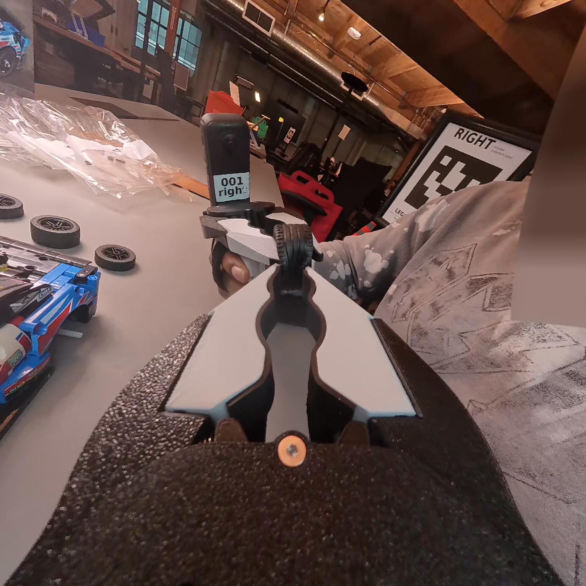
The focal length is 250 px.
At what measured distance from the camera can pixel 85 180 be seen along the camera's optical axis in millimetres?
415

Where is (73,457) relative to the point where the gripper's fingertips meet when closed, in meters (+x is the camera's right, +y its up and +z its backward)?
(-0.145, -0.124, -0.010)

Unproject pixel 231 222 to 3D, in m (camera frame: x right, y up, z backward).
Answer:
(-0.055, 0.062, -0.217)

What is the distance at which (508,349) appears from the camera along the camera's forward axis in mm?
186

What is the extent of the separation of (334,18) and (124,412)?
7.062 metres

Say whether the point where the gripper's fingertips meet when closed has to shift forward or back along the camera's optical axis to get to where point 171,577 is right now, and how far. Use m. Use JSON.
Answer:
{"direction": "back", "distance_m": 0.116}

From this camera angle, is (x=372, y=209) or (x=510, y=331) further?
(x=372, y=209)

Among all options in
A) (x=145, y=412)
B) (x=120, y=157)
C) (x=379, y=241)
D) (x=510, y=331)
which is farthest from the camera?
(x=120, y=157)

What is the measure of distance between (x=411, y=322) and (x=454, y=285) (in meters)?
0.055

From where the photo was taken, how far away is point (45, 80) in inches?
94.76

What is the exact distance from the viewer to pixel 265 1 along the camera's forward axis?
496.2cm

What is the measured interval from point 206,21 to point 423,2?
4037 millimetres

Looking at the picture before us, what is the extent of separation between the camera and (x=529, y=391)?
0.167 metres

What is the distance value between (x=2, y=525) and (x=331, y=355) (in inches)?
7.97

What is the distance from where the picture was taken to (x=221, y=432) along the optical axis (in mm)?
58

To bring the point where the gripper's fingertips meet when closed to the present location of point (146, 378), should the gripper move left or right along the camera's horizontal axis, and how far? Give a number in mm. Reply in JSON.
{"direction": "left", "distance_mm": 43}

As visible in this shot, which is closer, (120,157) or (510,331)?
(510,331)

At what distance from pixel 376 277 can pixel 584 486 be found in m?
0.282

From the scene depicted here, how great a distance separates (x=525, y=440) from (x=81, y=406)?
0.311 m

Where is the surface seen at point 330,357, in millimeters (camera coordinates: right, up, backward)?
(12, -21, -78)

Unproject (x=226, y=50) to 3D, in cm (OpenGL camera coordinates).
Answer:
(-135.3, 490.5, -496.7)

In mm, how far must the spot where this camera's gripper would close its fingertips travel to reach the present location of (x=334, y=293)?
50

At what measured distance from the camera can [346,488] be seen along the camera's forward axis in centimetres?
4.6

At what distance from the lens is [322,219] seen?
48.53 inches

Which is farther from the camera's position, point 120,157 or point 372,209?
point 372,209

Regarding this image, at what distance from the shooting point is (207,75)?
491.0cm

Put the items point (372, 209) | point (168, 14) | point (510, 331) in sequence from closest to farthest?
1. point (510, 331)
2. point (372, 209)
3. point (168, 14)
